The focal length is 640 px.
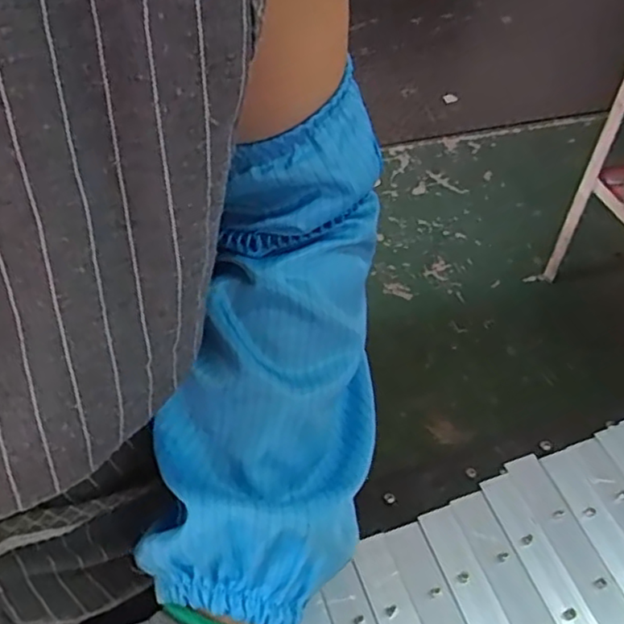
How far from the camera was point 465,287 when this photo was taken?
1.757 m

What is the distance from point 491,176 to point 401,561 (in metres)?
1.895

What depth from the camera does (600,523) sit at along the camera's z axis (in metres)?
0.426

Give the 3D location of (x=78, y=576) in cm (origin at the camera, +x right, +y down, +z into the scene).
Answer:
(-11.7, 13.3, 33.3)

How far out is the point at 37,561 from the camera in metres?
0.304

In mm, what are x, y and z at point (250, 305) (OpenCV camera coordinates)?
(-30, -3, 317)

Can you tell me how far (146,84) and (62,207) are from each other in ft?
0.120

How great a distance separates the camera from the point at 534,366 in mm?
1548

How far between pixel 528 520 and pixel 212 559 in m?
0.242

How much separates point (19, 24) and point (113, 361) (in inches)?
3.86

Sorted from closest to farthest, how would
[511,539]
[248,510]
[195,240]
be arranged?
[195,240] < [248,510] < [511,539]

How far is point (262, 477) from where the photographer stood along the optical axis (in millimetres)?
296

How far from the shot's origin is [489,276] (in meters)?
1.759

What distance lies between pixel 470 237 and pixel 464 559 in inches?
62.39

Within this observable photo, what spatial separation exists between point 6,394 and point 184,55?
0.370ft

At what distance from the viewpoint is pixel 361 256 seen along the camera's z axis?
13.81 inches

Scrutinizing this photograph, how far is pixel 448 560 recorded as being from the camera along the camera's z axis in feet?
1.340

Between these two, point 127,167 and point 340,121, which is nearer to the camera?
point 127,167

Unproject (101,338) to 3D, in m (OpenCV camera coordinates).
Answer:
(-0.061, 0.008, 0.188)

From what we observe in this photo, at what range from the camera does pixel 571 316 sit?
161.0 cm

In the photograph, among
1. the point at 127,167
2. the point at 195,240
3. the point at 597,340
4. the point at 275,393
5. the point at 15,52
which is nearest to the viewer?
the point at 15,52

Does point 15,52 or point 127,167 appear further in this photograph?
point 127,167

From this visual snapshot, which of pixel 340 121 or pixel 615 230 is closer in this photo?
pixel 340 121
